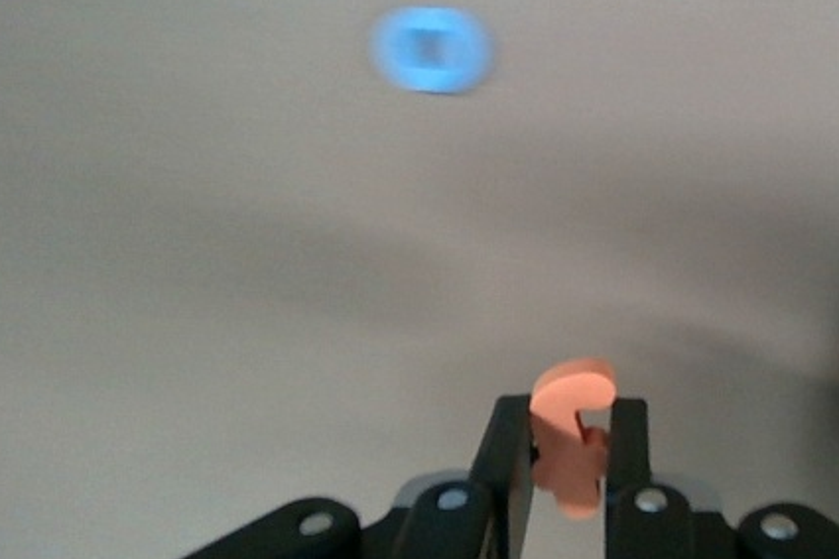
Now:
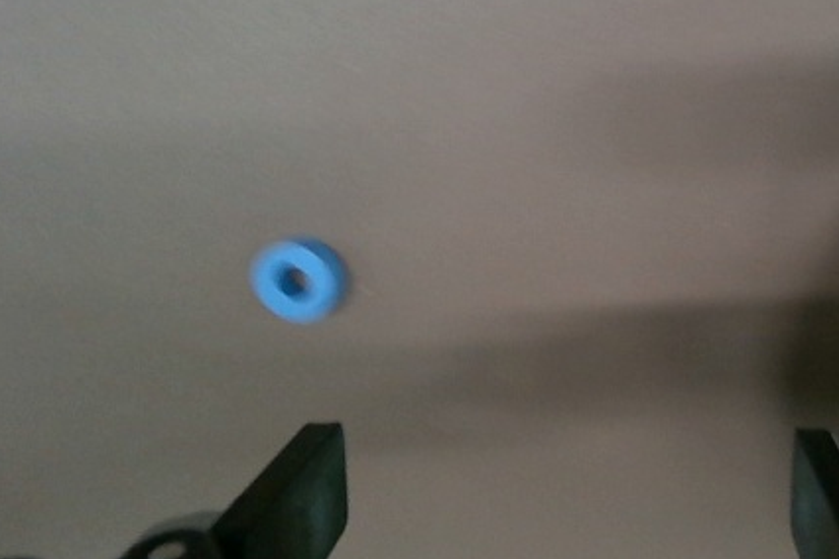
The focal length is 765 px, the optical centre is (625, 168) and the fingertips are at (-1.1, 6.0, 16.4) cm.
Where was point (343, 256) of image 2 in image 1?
[488, 45]
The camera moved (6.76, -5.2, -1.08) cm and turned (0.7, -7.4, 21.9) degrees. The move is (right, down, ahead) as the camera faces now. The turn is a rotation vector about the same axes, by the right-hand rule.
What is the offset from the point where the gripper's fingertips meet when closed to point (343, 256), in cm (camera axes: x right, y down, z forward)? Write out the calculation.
Same point in image 1: (488, 45)
Lens distortion: small
With the camera's turn undone = (488, 45) rotated by (-0.7, 7.4, -21.9) degrees = (553, 97)
Parallax in x = 553 − 343 = 210 px
Pixels from centre = 553 − 625 = -72 px
Depth = (focal length × move right − pixels from centre × move ahead) ÷ parallax = (765 × 6.76 − (-72) × (-1.08)) ÷ 210 = (5171.4 − 77.76) ÷ 210 = 5093.64 ÷ 210 = 24.3 cm
Right of the camera = (x − centre x) × depth ÷ focal length = (343 − 625) × 24.3 ÷ 765 = -9.0 cm
Down from the camera = (y − centre y) × depth ÷ focal length = (256 − 168) × 24.3 ÷ 765 = 2.8 cm
Offset = (right, down, depth) − fingertips = (-9.0, 2.8, 24.3) − (-1.1, 6.0, 16.4) = (-7.9, -3.2, 7.9) cm
Would the fingertips close on that exact spot? no
